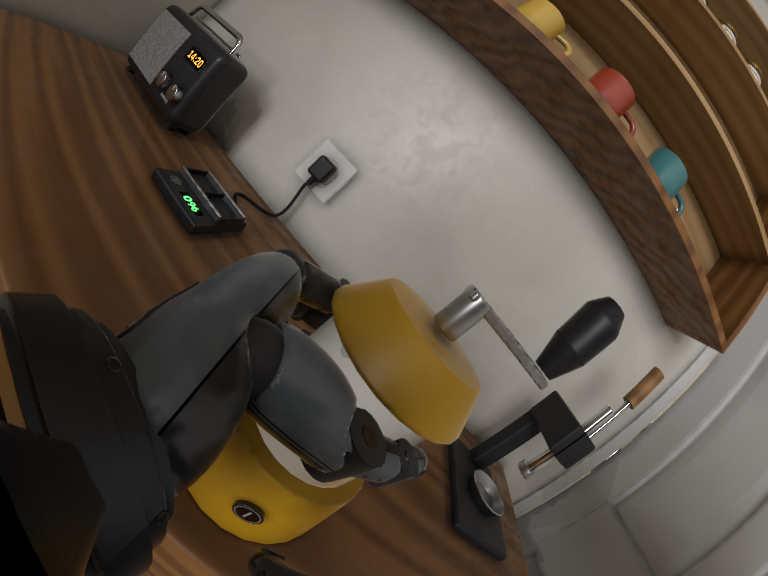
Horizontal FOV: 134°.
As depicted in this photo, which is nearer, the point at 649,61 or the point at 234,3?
the point at 649,61

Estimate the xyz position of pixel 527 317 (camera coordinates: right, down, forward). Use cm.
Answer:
(25.5, 5.2, 54.2)

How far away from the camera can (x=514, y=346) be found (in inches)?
5.96

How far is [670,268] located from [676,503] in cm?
45.5

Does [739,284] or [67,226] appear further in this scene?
[739,284]

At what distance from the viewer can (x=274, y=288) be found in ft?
0.332

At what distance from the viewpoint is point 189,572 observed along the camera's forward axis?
0.147 m

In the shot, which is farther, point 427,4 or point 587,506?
point 587,506

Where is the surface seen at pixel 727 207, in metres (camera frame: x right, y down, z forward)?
(0.637, -0.149, 0.352)

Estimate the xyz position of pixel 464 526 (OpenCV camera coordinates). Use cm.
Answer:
(9.3, 27.4, 29.9)

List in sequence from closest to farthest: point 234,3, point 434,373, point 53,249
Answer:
point 434,373 → point 53,249 → point 234,3

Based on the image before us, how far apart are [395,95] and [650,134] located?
0.495 metres

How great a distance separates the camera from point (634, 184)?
34.9 centimetres

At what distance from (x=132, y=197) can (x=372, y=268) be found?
392mm

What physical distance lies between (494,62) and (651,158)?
0.962ft

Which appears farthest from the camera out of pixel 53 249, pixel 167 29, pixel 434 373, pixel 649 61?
pixel 167 29

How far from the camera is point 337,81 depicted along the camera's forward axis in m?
0.507

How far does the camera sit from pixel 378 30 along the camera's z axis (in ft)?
1.567

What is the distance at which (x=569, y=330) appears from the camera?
0.153 m

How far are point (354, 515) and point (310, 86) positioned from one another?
2.094 ft

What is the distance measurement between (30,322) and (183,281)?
255 millimetres

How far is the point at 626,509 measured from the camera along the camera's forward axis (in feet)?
1.423

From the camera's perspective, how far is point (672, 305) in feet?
1.427
